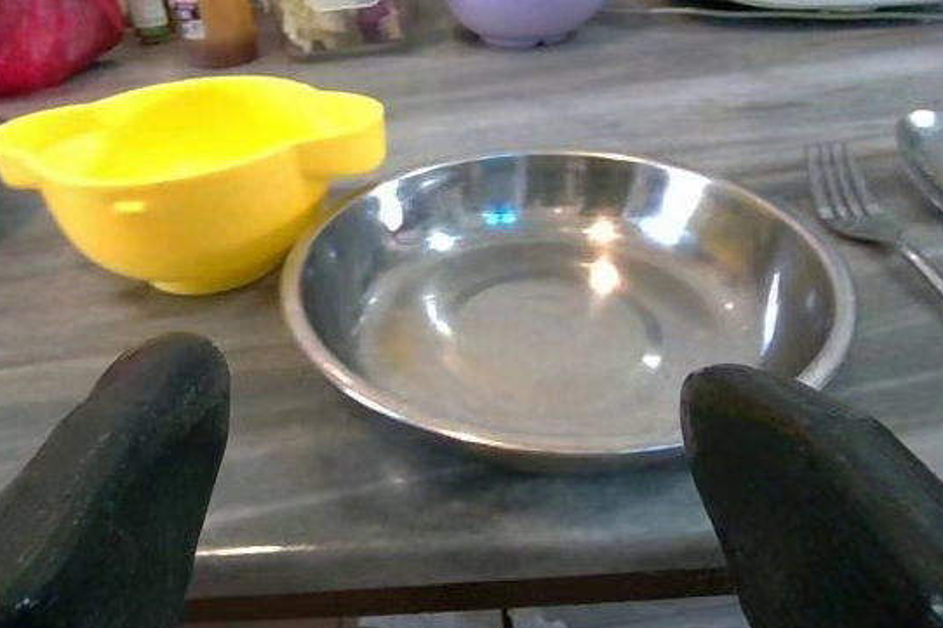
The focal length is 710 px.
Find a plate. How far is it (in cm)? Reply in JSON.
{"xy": [566, 300], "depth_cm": 24.7}
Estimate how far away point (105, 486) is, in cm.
6.5
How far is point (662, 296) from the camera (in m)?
0.238
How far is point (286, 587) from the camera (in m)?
0.187
